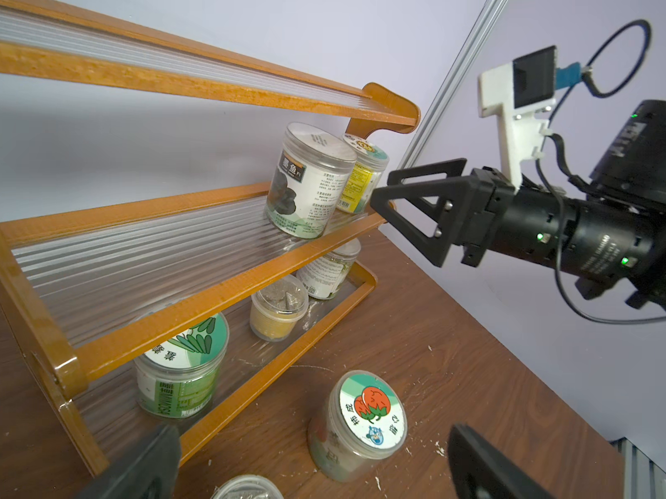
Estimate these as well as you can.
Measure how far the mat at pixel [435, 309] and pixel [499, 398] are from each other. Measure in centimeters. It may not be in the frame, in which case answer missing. missing
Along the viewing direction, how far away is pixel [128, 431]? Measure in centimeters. approx. 25.0 centimeters
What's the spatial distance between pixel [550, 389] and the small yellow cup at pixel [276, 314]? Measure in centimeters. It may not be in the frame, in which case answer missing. approx. 60.0 centimeters
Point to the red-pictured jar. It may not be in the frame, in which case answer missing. [363, 424]
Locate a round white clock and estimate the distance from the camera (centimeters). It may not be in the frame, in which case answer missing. missing
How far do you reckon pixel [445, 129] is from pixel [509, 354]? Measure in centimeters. approx. 52.4 centimeters
